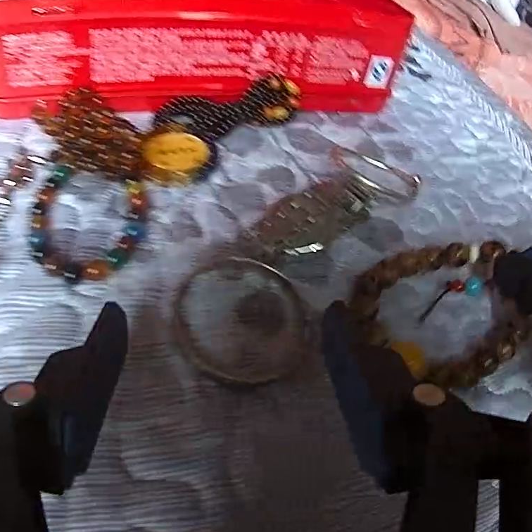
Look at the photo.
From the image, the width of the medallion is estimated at 3.0 cm.
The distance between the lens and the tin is 19.9 cm.
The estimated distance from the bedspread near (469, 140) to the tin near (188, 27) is 20.1 cm.
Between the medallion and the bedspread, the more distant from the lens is the bedspread.
